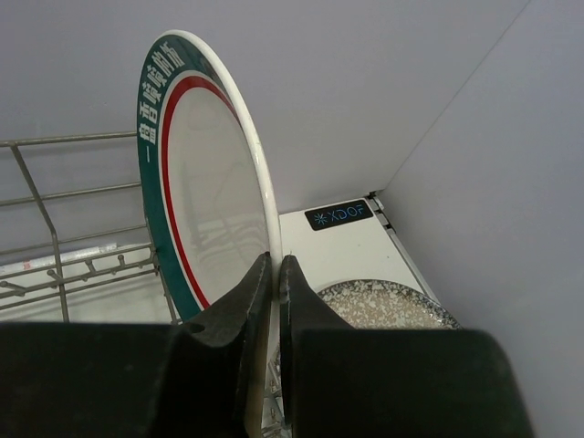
Which is farther away in this picture, the spot at 167,53 or the spot at 38,88? spot at 38,88
What's the range from the camera to the spot at 22,204? (in centimetres) Just the number. 30.9
Please estimate how far the spot at 38,88 lies from the spot at 135,142. (in centimetres) Just the number. 8.1
Checking: how far is the spot at 166,57 from my camera right now? (in centimetres) Just the number. 19.4
what is distance between the spot at 346,273 and the spot at 166,57
(in centimetres) Just the number. 35.1
Can you tell me which is farther away, the spot at 346,273 or the spot at 88,143? spot at 346,273
How far from the camera would you say the spot at 135,142 is? (in centimetres) Just the number. 30.6
